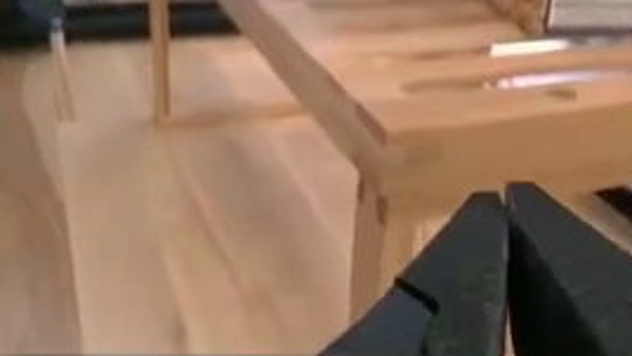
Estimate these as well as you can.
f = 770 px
**Give me the range from the camera to the spot at (307, 350). No need to be exact. Spell it out.**
Three hundred sixty-nine millimetres

**Would you say the spot at (161, 310) is behind the spot at (543, 62), depth-wise, from the camera's view?**
Yes

**Please tell me the depth of the spot at (232, 279) as seen from the camera. No need to be exact. Spell it out.**
Four hundred sixteen millimetres

**Measured from the camera, is the spot at (288, 152) farther than the spot at (12, 246)?**
Yes

**Give the depth of the spot at (27, 300) relative to the camera. No need to be exact. Spell it out.**
Four hundred millimetres

